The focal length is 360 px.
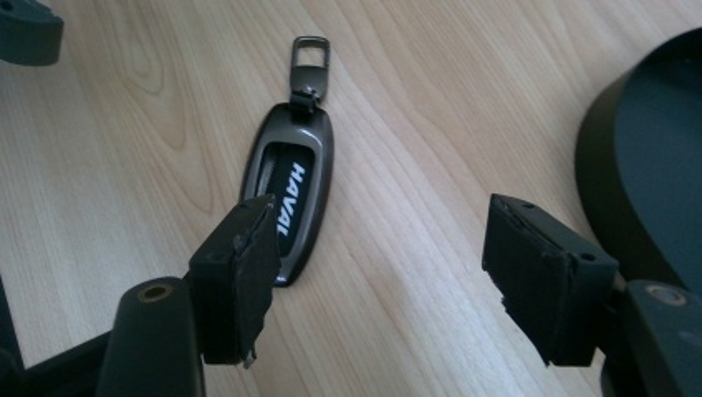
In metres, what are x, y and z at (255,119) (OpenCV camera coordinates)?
(-0.051, -0.043, 0.194)

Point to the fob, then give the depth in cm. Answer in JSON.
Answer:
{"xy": [293, 189], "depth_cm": 17.1}

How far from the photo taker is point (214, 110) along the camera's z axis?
7.69 inches

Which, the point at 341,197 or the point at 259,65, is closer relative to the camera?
the point at 341,197

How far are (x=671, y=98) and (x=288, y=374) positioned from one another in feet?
0.824

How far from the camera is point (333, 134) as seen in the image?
7.57 inches

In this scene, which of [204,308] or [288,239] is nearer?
[204,308]

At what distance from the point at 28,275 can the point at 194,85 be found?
0.124m

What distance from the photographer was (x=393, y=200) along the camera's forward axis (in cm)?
18.3

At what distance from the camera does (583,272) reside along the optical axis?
0.068m

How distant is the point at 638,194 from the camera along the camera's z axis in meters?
0.185

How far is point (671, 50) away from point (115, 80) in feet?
0.998

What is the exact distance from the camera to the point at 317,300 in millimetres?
169

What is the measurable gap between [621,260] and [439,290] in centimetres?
8.8

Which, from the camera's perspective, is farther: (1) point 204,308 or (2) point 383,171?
(2) point 383,171

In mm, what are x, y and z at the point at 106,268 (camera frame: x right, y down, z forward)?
(-117, 33, 172)

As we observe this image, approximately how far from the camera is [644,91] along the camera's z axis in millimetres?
201

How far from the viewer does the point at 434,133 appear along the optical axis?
19.3 cm
